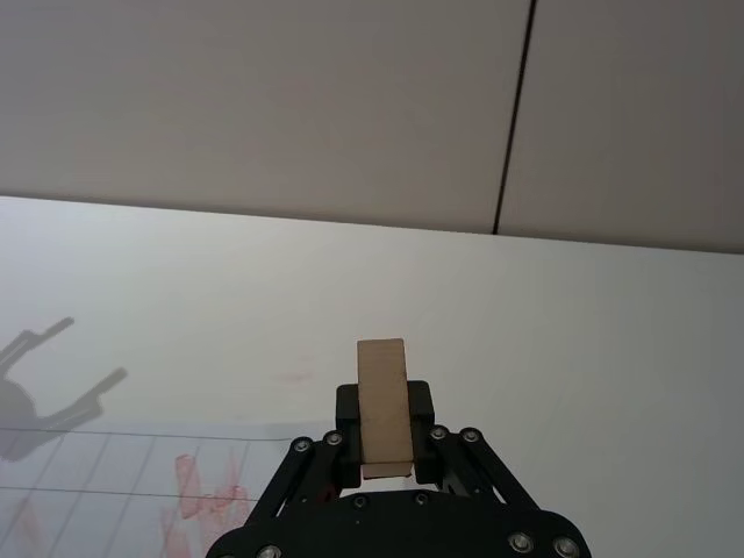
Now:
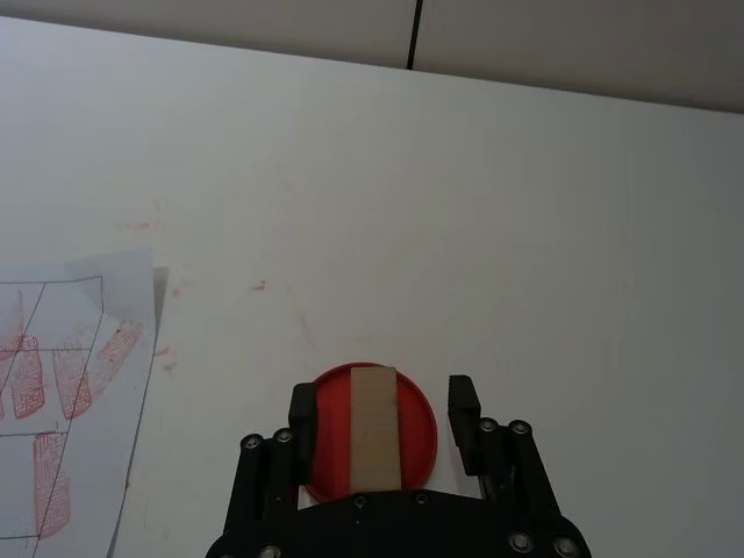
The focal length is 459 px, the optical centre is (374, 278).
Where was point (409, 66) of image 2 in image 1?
[495, 232]
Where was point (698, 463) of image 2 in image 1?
out of view
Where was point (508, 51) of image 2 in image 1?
[582, 212]
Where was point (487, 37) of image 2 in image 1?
[562, 204]
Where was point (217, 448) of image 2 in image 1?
out of view
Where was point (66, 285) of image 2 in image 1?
[262, 442]
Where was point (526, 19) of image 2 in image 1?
[594, 188]
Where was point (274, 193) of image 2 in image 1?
hidden
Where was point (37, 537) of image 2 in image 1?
out of view
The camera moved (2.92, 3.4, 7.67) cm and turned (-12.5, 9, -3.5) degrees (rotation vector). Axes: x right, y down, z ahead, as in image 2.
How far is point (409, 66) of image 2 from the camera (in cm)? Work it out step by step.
Same point in image 1: (495, 232)
Lens distortion: small
Corrected for the turn = (495, 232) rotated by (12.5, -9, 3.5) degrees = (429, 135)
Shift in y = 135 − 66 = 69 px
Pixels from centre = 135 − 278 = -143 px
Depth = (focal length × move down − pixels from centre × move ahead) ÷ shift = (459 × 3.4 − (-143) × 7.67) ÷ 69 = (1560.6 − (-1096.81)) ÷ 69 = 2657.41 ÷ 69 = 38.5 cm
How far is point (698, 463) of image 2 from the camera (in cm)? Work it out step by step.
Same point in image 1: out of view, so can't triangulate
Estimated depth ≈ 22.8 cm
